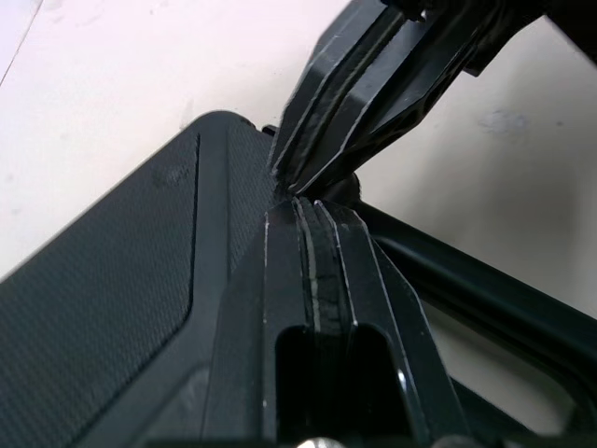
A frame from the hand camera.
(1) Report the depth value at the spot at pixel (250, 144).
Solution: 12.0cm
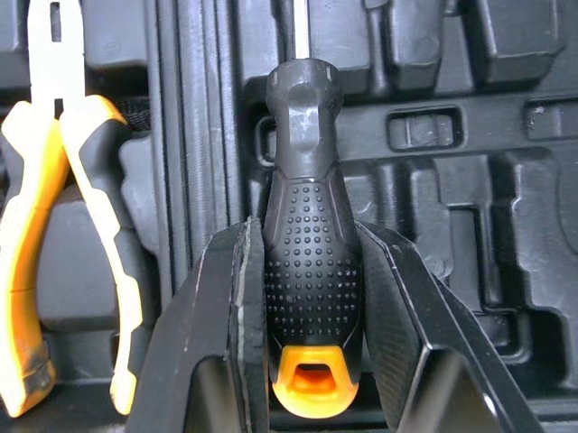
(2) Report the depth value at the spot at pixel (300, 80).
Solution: 8.6cm
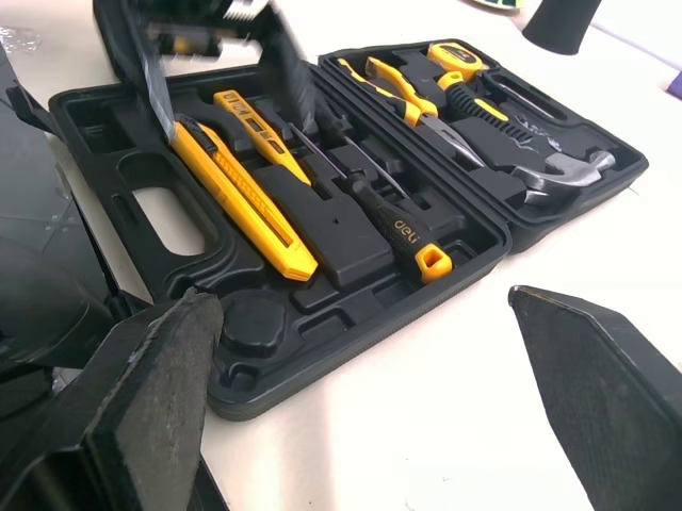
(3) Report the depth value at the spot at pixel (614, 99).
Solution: 48.1cm
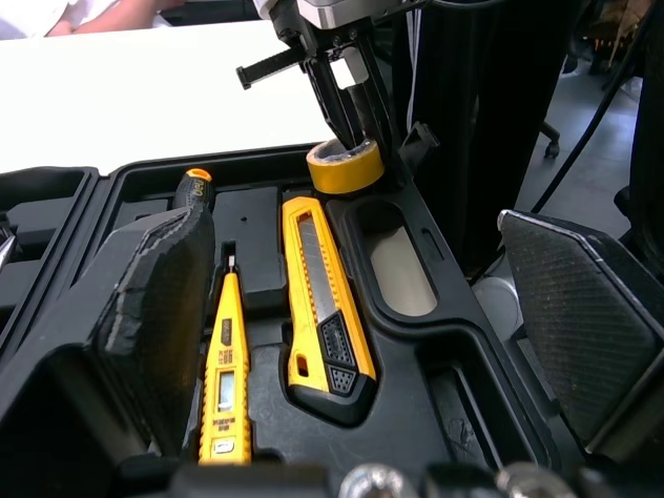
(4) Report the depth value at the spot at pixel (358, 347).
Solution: 17.4cm
